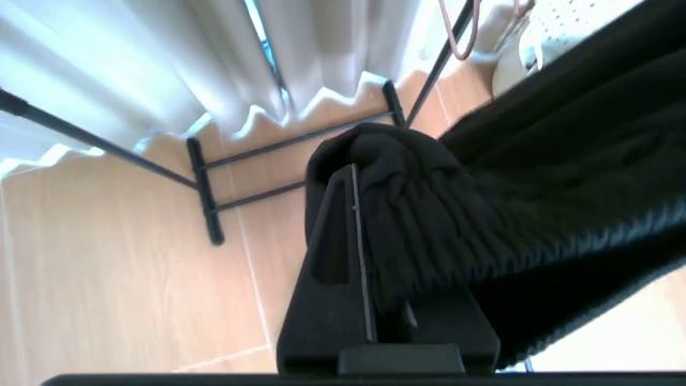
range to the spot at pixel (102, 175):
1.3 metres.
camera depth of the spot at pixel (54, 148):
1.2 metres.
farther object (the spot at pixel (152, 115) | the spot at pixel (80, 46)):
The spot at pixel (152, 115).
sensor-to-spot at pixel (284, 103) distance:
1.2 metres.
the spot at pixel (187, 276) camera range:
1.2 metres.
depth reading for the spot at pixel (152, 222):
1.3 metres.
